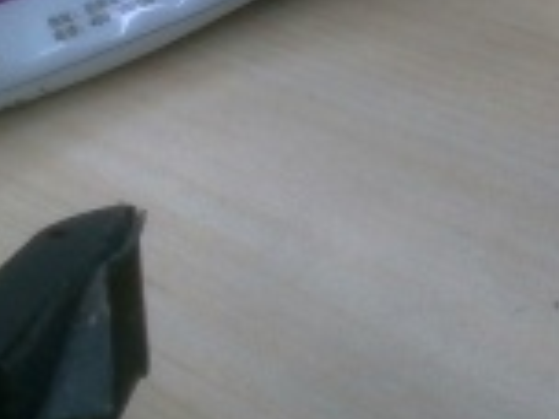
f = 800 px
**Question:** What is the distance between the camera and the point at column 432, row 75?
**Answer:** about 14.6 centimetres

**Question:** Tell me the distance between the point at column 123, row 126 and the point at column 347, row 266.
**Answer:** about 5.3 centimetres

**Question:** What's the depth to the point at column 68, row 354?
**Answer:** about 7.6 centimetres

